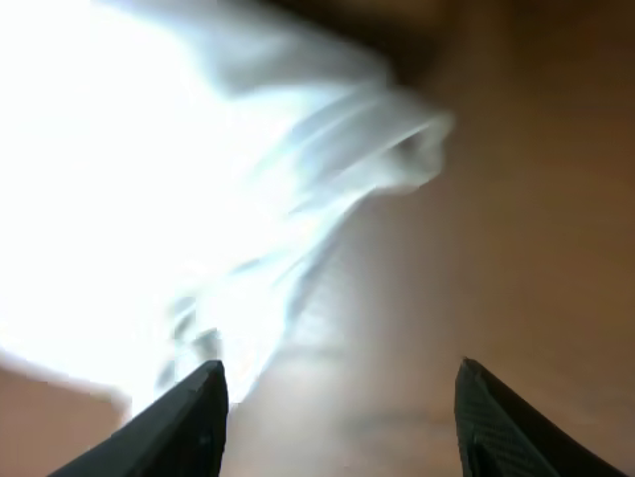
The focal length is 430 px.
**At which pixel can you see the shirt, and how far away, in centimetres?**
(78, 199), 20.7cm

